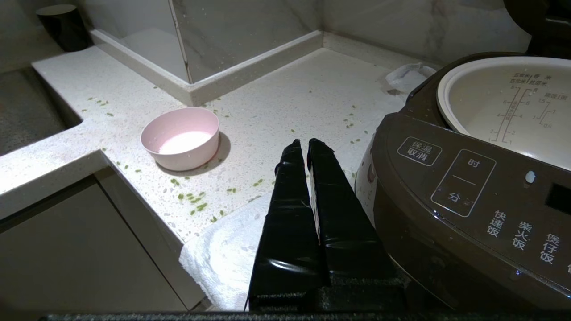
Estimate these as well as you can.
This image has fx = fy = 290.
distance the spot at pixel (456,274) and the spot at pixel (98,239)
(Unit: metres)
approx. 0.662 meters
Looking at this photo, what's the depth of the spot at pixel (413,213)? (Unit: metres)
approx. 0.157 meters
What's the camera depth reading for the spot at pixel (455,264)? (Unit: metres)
approx. 0.141 meters
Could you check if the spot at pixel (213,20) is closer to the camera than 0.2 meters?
nope
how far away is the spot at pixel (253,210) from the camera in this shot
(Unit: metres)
approx. 0.386 meters
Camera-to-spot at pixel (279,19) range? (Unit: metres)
approx. 0.653 meters
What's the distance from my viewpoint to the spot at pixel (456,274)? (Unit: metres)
approx. 0.142 meters
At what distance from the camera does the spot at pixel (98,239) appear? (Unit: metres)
approx. 0.596 meters
